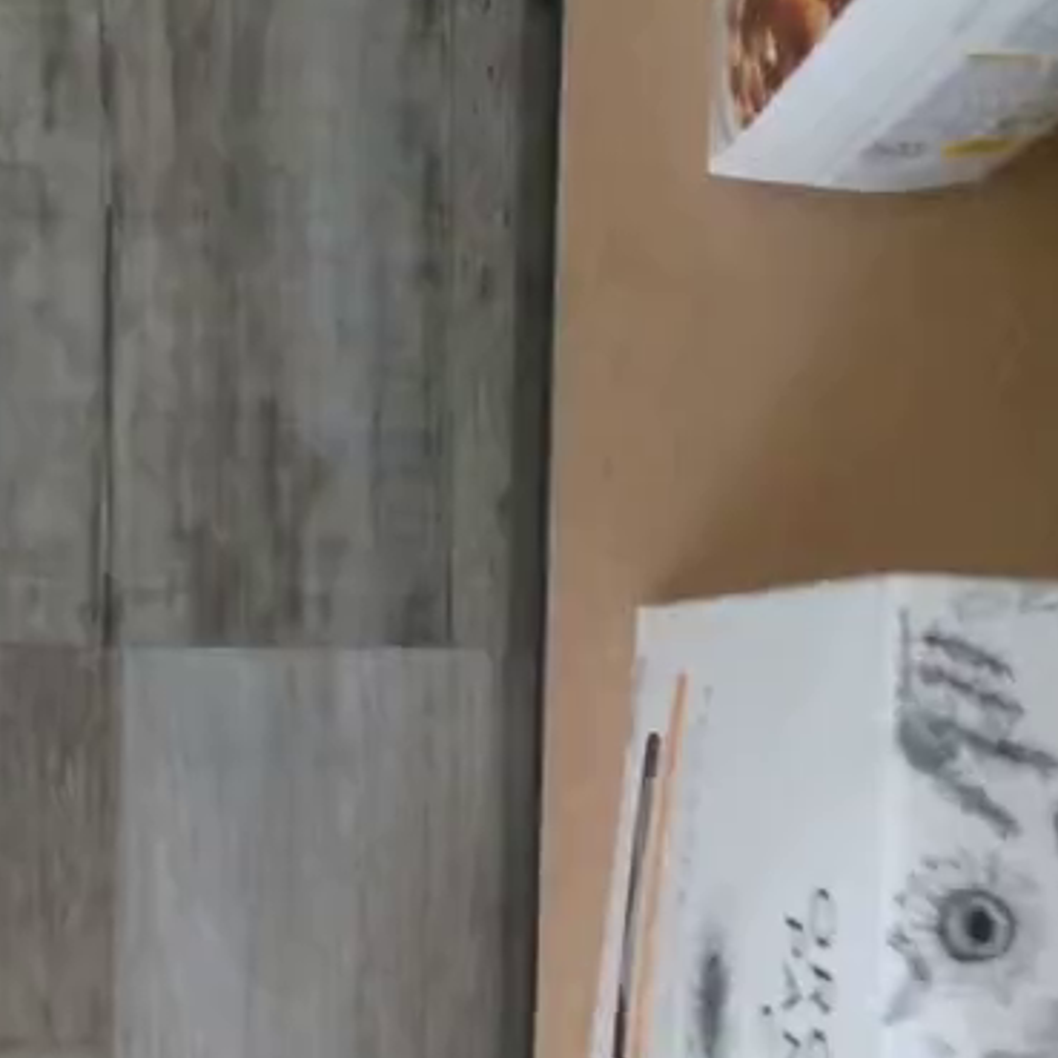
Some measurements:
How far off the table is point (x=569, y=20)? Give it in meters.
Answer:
Relative to the table, the height of point (x=569, y=20) is 0.000 m.
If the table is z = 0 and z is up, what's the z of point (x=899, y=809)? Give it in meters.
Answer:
Point (x=899, y=809) is 0.182 m above the table.
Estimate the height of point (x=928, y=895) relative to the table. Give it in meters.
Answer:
Point (x=928, y=895) is 0.184 m above the table.
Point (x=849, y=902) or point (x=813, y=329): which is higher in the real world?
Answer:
Of point (x=849, y=902) and point (x=813, y=329), point (x=849, y=902) is higher.
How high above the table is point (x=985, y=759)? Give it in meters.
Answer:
Measured up from the table, point (x=985, y=759) is at 0.184 m.
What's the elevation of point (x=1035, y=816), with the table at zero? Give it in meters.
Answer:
Point (x=1035, y=816) is 0.185 m above the table.
